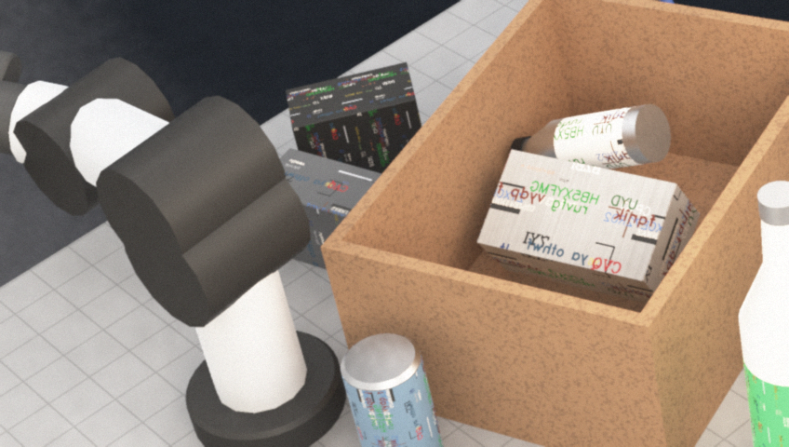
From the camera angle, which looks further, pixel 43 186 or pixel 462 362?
pixel 43 186

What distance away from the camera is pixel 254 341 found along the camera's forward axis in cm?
178.9

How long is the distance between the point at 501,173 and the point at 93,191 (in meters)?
0.375

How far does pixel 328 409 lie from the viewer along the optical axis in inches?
72.46

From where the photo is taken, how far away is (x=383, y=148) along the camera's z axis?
209.6 cm

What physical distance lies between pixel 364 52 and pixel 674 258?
1923mm

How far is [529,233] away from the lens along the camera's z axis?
1.893m

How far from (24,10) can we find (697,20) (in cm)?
236.3

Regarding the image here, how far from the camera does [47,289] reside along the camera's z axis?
2.081m

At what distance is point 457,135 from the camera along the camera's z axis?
191.1cm

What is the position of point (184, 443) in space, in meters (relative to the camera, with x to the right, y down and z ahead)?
(-0.183, 0.192, 1.876)

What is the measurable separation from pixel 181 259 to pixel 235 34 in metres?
2.206

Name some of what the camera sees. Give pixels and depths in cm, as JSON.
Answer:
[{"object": "bottle", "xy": [604, 138], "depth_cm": 189.5}]

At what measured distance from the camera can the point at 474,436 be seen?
71.50 inches

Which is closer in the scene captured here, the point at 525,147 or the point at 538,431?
the point at 538,431

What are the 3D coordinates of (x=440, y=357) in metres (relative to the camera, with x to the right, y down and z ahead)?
(0.038, 0.111, 1.787)

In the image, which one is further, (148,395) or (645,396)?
(148,395)

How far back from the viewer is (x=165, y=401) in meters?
1.923
